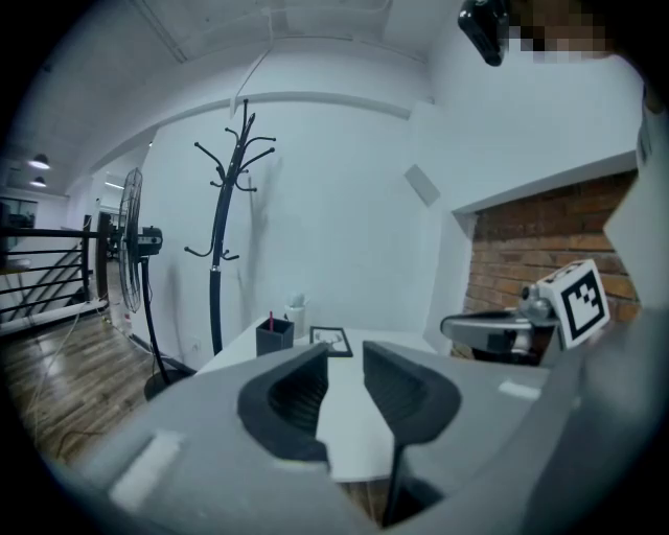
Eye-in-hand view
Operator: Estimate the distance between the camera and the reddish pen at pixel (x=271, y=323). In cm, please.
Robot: 45.4 cm
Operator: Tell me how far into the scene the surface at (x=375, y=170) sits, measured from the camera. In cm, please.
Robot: 83.1 cm
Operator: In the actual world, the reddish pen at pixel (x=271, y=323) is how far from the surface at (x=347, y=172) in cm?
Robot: 83.7 cm
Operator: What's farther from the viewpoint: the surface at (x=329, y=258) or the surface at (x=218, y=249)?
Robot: the surface at (x=329, y=258)
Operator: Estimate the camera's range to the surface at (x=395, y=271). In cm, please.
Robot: 84.6 cm
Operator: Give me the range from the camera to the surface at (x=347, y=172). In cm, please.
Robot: 82.3 cm
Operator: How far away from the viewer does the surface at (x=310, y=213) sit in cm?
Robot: 81.8 cm
